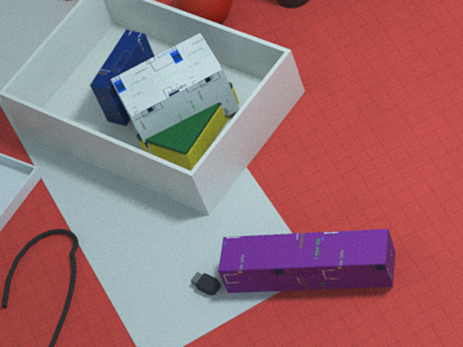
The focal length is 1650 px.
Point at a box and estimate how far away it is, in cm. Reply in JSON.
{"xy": [173, 87], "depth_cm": 190.6}
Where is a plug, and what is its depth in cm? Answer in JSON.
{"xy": [206, 283], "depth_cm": 181.6}
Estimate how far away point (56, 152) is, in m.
2.008
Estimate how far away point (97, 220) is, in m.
1.927
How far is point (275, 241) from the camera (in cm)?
178.6
